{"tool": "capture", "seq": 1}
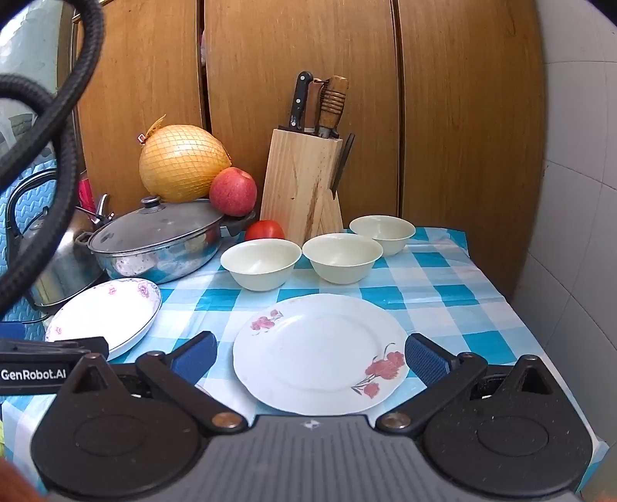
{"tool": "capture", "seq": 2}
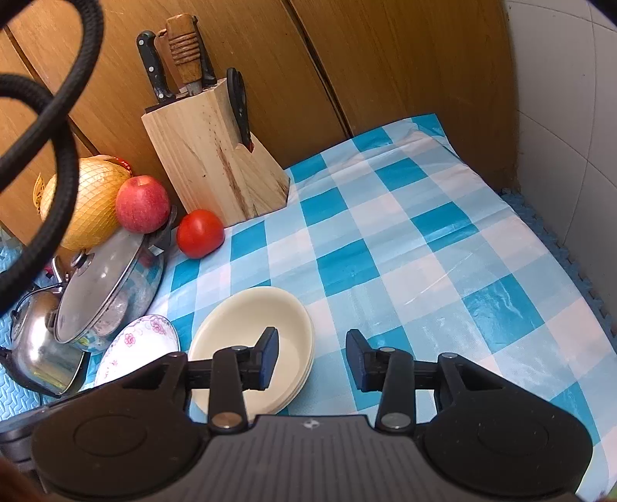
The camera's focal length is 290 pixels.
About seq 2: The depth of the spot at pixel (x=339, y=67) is 34.6 centimeters.
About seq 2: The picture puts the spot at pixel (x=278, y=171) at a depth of 41.6 centimeters.
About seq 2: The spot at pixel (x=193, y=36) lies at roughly 21.5 centimeters from the camera.
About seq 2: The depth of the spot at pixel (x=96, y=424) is 4.3 centimeters.
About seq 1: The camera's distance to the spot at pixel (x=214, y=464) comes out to 4.2 centimeters.
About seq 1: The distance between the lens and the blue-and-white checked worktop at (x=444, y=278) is 41.2 centimeters.
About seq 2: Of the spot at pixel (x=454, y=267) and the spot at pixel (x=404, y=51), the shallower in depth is the spot at pixel (x=454, y=267).
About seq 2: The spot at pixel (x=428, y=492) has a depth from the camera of 3.5 centimeters.
